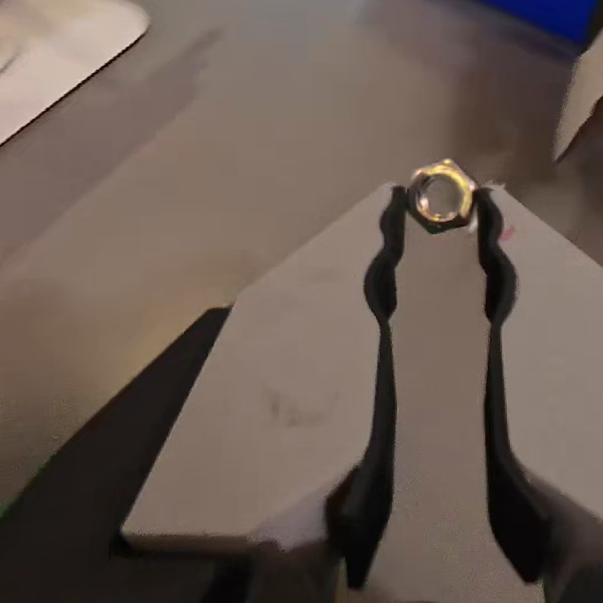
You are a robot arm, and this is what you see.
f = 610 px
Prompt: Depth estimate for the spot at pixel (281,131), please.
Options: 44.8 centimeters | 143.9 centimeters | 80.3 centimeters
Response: 44.8 centimeters

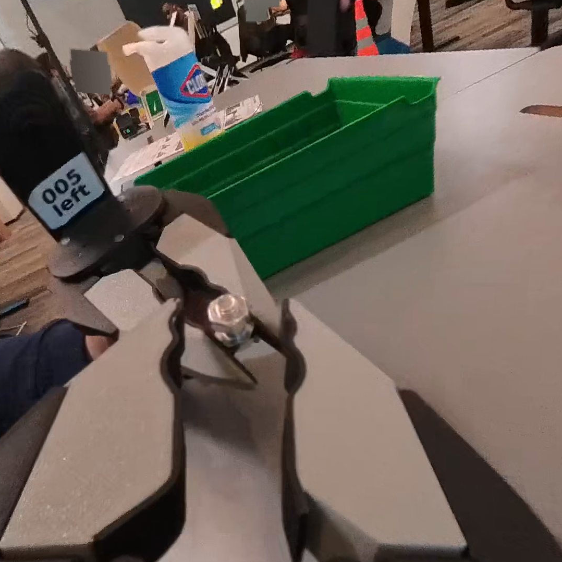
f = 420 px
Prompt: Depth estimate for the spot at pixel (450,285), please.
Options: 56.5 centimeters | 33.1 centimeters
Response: 33.1 centimeters

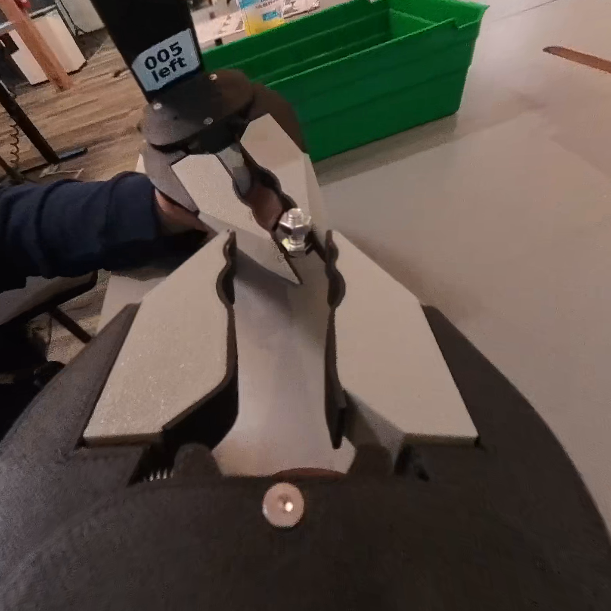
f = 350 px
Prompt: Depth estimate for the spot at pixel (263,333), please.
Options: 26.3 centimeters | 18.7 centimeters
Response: 26.3 centimeters

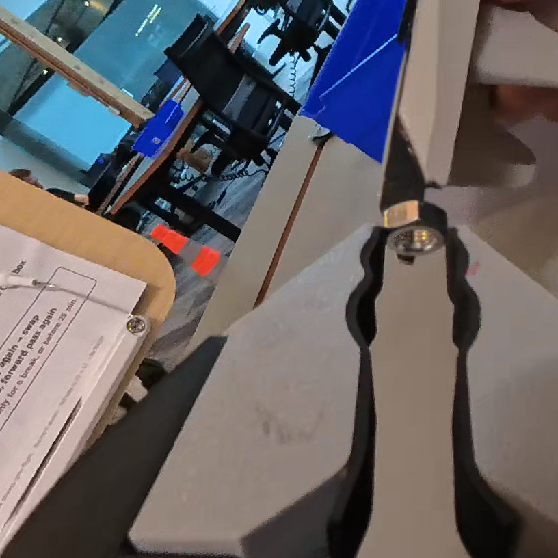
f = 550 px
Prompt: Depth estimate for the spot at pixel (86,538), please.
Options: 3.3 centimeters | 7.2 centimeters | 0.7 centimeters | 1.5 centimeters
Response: 7.2 centimeters

